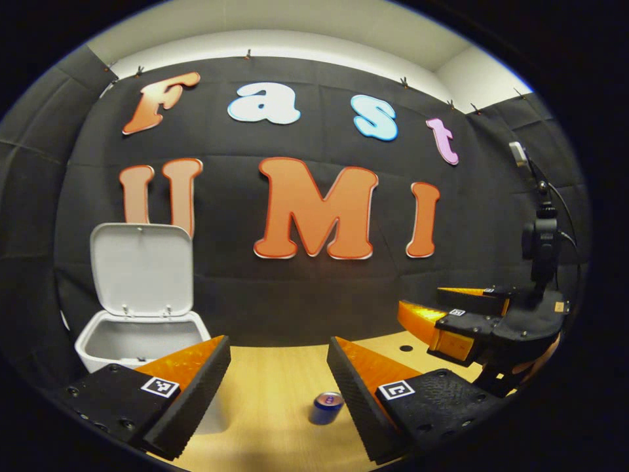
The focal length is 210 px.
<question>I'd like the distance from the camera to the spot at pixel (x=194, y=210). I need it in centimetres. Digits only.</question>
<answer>54.5</answer>
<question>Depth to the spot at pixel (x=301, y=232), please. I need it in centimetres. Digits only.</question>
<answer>62.5</answer>
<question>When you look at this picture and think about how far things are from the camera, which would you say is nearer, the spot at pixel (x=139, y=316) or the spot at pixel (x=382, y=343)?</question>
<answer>spot at pixel (x=139, y=316)</answer>
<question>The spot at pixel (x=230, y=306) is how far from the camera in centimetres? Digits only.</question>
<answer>58.7</answer>
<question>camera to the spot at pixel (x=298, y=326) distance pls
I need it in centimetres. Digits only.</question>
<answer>65.5</answer>
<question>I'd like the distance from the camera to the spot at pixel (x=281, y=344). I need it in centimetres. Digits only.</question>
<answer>64.9</answer>
